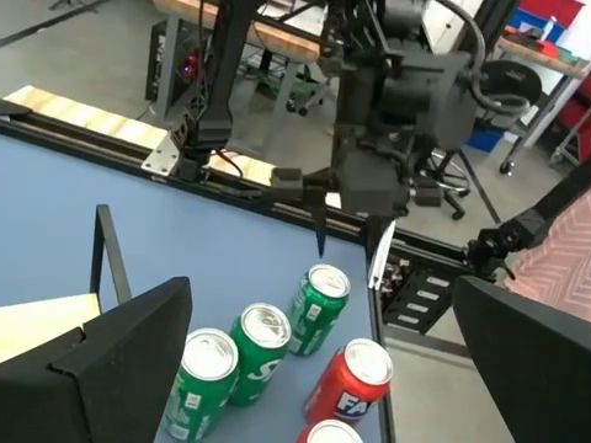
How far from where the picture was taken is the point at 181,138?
692mm

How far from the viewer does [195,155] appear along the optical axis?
0.705 metres

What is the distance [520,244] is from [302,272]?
0.417 m

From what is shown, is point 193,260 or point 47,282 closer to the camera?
point 47,282

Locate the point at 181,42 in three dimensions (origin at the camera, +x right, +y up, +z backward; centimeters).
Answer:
(-59.6, 93.5, -206.7)

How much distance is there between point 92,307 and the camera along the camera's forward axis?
0.455m

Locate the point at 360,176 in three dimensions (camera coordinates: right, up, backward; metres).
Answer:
(0.062, 0.043, -0.386)

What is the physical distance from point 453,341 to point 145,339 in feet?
6.975

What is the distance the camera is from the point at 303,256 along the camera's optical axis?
0.709 metres

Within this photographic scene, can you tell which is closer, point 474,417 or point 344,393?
point 344,393

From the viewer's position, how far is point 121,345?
0.070m

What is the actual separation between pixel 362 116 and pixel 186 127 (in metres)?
0.384

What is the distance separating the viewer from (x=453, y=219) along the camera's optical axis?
287.9cm

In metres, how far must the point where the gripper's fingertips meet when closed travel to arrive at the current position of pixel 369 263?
0.639

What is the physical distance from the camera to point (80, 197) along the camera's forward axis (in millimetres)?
639

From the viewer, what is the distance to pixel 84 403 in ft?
0.196

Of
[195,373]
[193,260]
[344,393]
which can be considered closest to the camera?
[195,373]

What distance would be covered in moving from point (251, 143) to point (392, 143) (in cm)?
226.3

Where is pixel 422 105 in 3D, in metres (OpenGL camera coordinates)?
(0.115, 0.105, -0.364)

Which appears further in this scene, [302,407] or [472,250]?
[472,250]

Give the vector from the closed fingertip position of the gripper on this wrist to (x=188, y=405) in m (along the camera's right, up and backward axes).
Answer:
(-0.105, -0.148, -0.249)

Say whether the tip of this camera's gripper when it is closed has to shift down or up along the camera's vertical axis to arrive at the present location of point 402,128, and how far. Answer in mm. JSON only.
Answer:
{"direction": "up", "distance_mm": 107}

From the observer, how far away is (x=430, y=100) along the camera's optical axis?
36.2 centimetres

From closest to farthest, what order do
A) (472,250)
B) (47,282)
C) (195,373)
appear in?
(195,373), (47,282), (472,250)

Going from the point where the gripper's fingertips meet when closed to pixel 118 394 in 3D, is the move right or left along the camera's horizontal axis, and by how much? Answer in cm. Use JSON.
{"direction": "left", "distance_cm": 3.9}

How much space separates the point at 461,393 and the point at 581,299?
2.919 ft

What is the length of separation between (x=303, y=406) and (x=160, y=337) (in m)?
0.459
